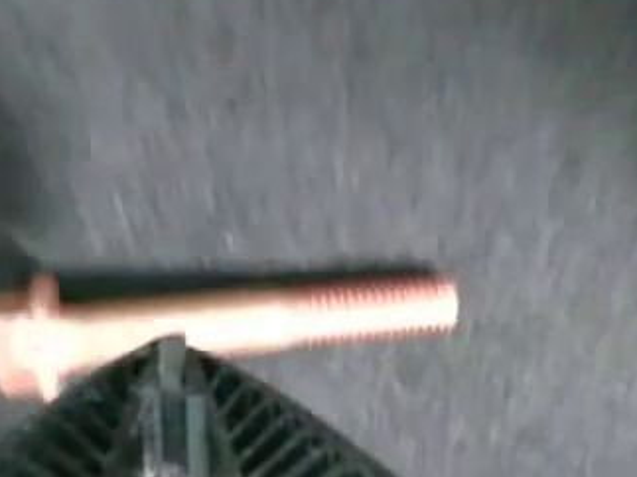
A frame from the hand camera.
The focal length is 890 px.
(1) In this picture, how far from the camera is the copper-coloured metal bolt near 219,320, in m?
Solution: Approx. 0.153 m.
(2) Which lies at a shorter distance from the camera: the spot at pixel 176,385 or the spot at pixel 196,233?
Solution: The spot at pixel 176,385.
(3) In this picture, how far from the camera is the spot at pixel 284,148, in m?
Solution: Approx. 0.147 m.
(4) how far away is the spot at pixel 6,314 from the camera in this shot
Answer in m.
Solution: Approx. 0.145 m.
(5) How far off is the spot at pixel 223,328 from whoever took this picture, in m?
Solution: Approx. 0.153 m.
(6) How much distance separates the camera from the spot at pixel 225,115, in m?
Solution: Approx. 0.144 m.
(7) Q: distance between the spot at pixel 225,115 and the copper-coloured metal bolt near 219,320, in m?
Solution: Approx. 0.035 m.
